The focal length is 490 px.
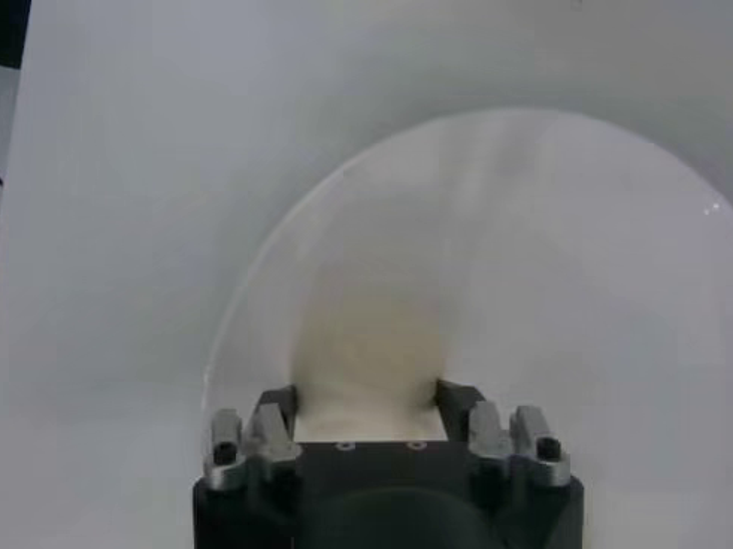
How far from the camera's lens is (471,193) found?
24.1 cm

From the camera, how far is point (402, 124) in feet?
0.828

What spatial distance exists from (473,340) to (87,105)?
22.1 centimetres

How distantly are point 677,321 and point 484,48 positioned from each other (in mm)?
178

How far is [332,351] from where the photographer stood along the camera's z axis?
9.30 inches

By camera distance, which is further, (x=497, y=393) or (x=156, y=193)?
(x=497, y=393)

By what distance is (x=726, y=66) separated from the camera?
0.283 metres

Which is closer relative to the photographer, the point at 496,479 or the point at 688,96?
the point at 496,479

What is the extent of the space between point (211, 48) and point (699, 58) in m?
0.264

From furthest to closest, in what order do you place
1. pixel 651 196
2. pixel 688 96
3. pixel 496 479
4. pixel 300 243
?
pixel 688 96, pixel 651 196, pixel 300 243, pixel 496 479

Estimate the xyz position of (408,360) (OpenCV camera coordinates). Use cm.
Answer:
(2.0, 4.3, 24.4)

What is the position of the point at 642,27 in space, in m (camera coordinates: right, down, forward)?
(0.150, -0.134, 0.274)

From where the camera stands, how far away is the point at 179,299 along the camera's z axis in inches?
9.25

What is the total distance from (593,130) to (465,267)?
88mm

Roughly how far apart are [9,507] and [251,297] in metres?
0.155

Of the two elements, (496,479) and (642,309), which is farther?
(642,309)

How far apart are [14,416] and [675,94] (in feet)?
1.247

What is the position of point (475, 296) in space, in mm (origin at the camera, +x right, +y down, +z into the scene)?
(55, 11, 253)

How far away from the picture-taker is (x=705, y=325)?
267 mm

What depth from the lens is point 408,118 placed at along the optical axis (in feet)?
0.830

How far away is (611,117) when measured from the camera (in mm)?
272

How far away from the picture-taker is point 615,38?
27.2 cm

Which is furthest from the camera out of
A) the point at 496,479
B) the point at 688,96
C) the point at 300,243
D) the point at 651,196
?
the point at 688,96
